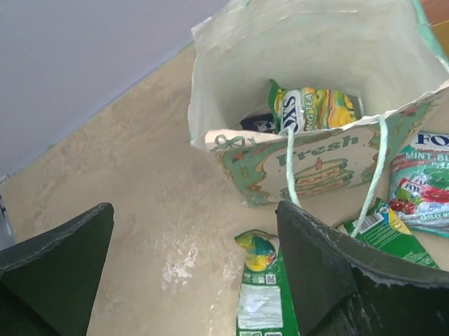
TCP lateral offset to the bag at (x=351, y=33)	Right: 6.6 inches
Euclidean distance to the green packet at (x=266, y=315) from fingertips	12.5 inches
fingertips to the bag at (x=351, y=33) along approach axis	9.9 inches
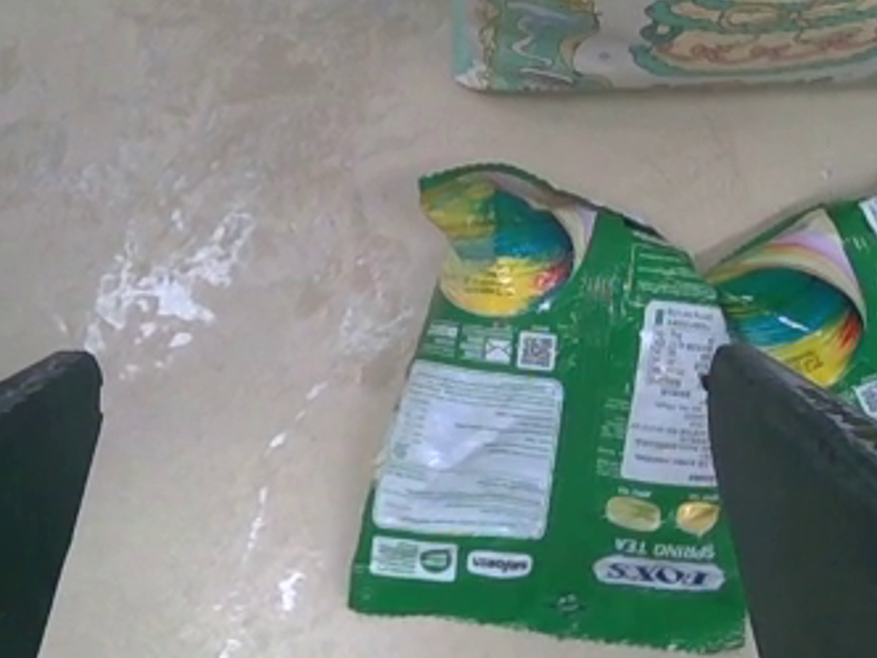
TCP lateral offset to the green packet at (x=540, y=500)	Right: 1.4 inches
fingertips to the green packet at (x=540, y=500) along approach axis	3.0 inches
